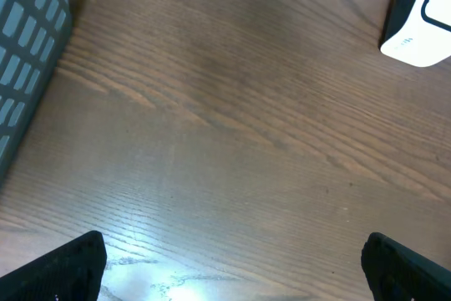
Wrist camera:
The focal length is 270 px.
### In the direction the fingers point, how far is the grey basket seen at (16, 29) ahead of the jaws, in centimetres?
16.7cm or so.

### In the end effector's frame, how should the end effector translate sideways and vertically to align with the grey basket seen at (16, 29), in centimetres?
It's 17.5cm to the left and 6.5cm up.

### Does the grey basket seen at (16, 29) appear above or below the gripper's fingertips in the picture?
In the picture, the grey basket seen at (16, 29) is above the gripper's fingertips.

